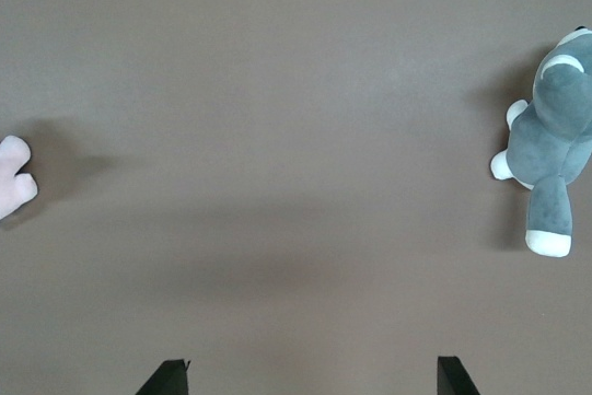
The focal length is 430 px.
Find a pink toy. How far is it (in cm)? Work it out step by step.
Position in the image: (11, 190)
Edges: (12, 136), (12, 211)
Apparent span = 211 − 136 = 75 px
Physical span ≈ 10.7 cm
Distance from the camera = focal length × physical span / apparent span = 430 × 10.7 / 75 = 61.3 cm
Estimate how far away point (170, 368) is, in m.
0.145
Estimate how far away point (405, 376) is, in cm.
67.1
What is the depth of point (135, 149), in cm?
61.3
